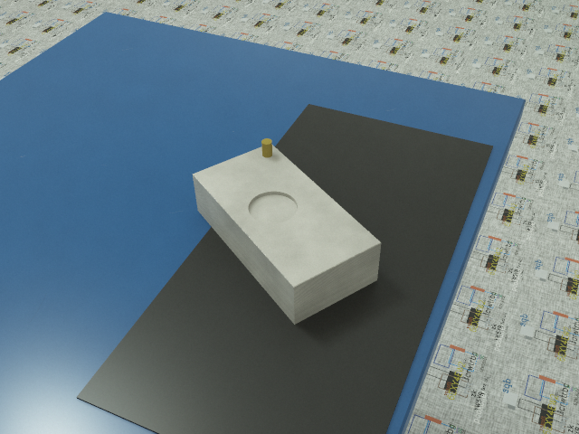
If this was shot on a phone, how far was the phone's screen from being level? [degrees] 48
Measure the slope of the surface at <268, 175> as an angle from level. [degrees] 0
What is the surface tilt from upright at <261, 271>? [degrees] 0
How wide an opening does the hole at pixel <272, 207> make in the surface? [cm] 4
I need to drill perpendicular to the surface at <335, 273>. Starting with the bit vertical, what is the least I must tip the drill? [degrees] 90
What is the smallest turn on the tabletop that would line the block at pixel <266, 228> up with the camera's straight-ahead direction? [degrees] 32
